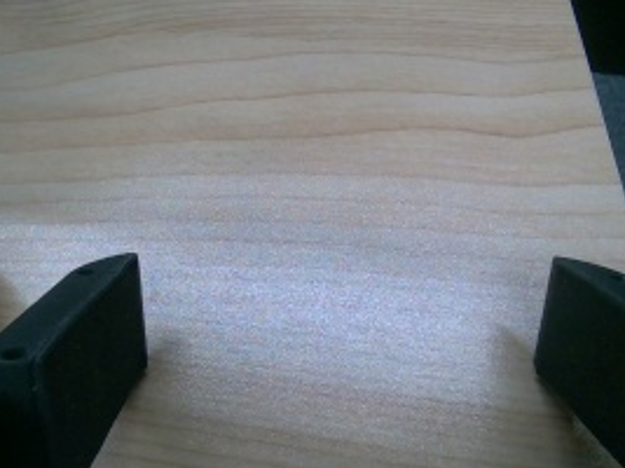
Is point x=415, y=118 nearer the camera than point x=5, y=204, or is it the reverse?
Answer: Point x=5, y=204
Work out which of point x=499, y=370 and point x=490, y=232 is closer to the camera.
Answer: Point x=499, y=370
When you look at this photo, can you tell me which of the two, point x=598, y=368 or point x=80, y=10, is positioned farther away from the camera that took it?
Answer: Point x=80, y=10
